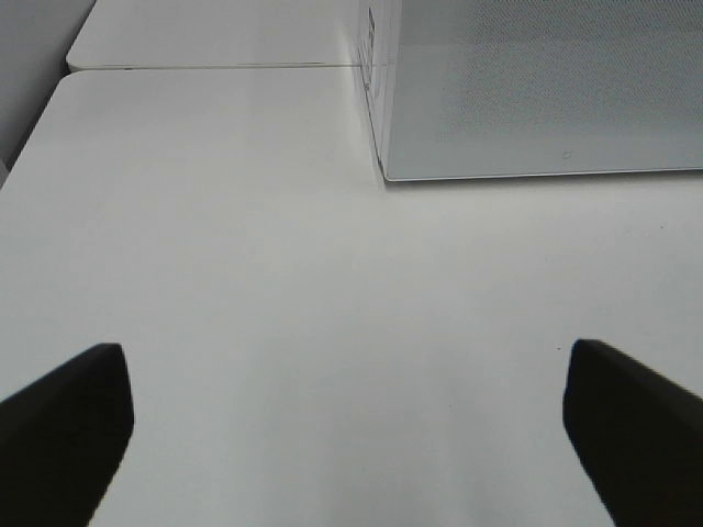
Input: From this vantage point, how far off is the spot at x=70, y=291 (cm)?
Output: Depth: 43.6 centimeters.
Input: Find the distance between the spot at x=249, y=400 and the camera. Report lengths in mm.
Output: Roughly 370 millimeters.
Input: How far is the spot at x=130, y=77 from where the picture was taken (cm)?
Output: The depth is 67.2 centimeters.
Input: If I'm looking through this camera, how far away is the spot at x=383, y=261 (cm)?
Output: Approximately 46.4 centimeters.
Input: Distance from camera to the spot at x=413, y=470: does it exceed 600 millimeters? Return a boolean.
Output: false
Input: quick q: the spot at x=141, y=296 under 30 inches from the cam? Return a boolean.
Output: true
